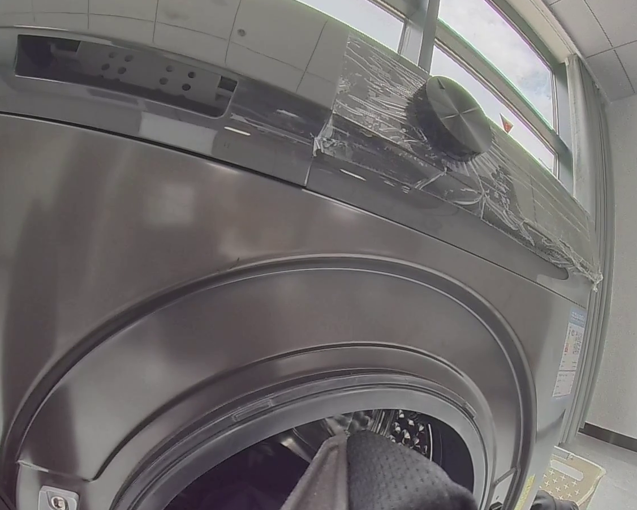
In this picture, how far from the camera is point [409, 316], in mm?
176 mm
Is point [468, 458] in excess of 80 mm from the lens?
yes
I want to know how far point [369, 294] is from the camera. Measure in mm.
165 mm
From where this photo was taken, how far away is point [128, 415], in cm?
11.8 cm
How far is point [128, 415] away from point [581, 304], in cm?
42.4 cm
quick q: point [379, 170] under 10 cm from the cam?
no
